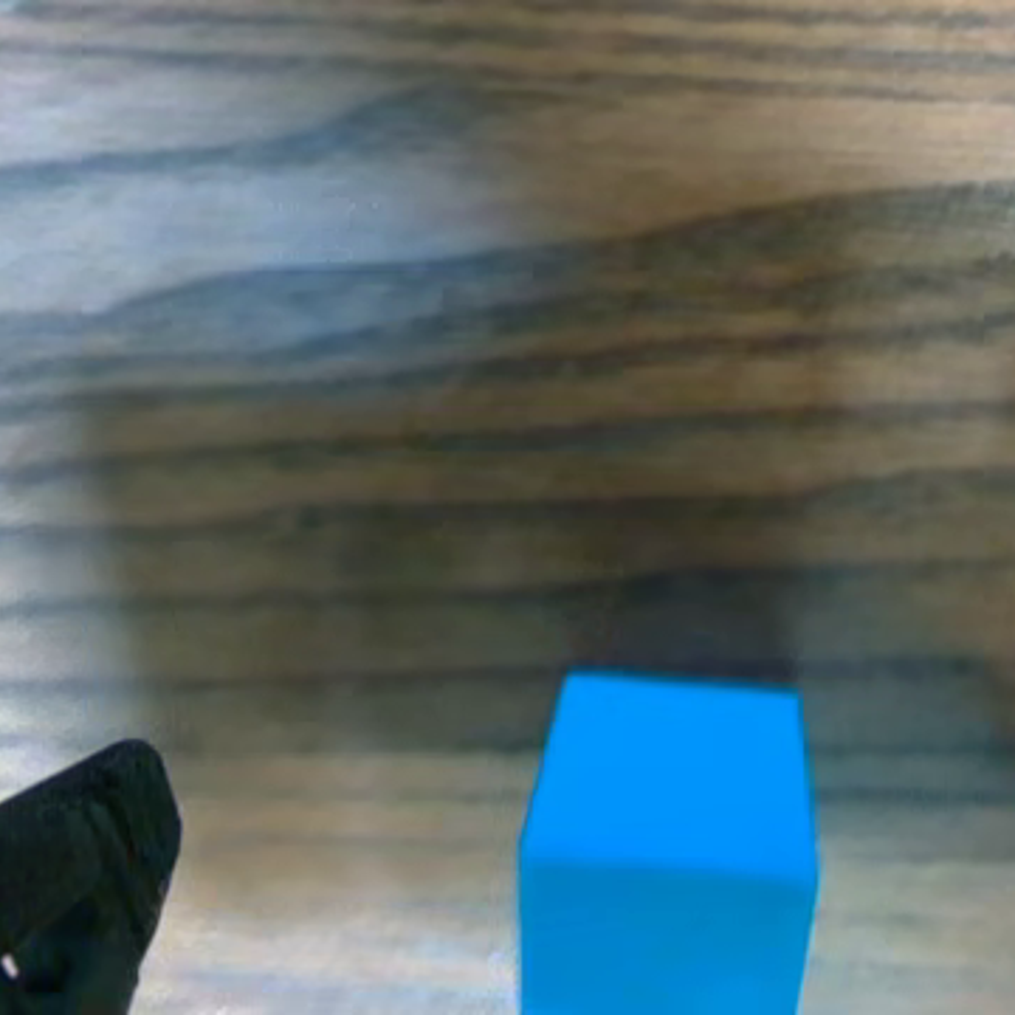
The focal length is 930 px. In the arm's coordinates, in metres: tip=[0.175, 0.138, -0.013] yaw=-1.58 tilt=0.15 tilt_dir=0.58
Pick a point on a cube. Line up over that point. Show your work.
Cube: at (666, 864)
Going straight down, the gripper lands at: (621, 800)
Error right in the picture ≈ 0.006 m
Error up in the picture ≈ 0.009 m (measured in the arm's xy plane; from this camera angle, the point appears below the landing spot)
Picture right, in the arm's axes = (cos(yaw), sin(yaw)) = (cos(-1.58), sin(-1.58)) = (-0.009, -1.000)
Picture up, in the arm's axes = (-sin(yaw), cos(yaw)) = (1.000, -0.009)
Move = error right × picture right + error up × picture up = 0.006 × (-0.009, -1.000) + 0.009 × (1.000, -0.009) = (0.009, -0.006) m
Goal = tip + move = (0.175, 0.138) + (0.009, -0.006) = (0.184, 0.132) m
Length of the move = √(0.009² + (-0.006)²) = 0.011 m
Lined up already (within 0.02 m)? 0.011 < 0.02, so yes
